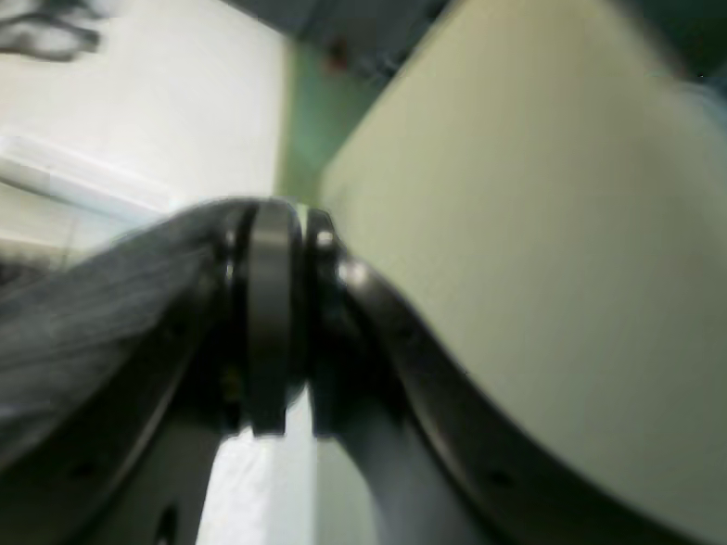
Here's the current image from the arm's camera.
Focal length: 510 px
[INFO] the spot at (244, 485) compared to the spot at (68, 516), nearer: The spot at (68, 516)
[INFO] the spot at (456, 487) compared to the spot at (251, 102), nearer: The spot at (456, 487)
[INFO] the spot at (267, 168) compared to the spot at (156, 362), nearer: The spot at (156, 362)
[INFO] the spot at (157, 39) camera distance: 33.3 inches
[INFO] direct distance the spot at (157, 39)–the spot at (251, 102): 7.5 inches
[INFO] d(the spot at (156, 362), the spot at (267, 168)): 31.2 inches
